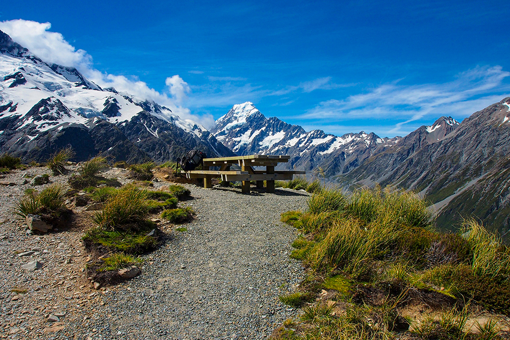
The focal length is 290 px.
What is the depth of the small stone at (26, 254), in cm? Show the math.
Edge pixels: (17, 254), (35, 251)
Actual size: about 36.3 cm
Size in the image = sqrt((35 - 17)^2 + (254 - 251)^2) = 18 px
Distance from the camera = focal length * actual size / size in the image = 290 * 36.3 / 18 = 584.8 cm
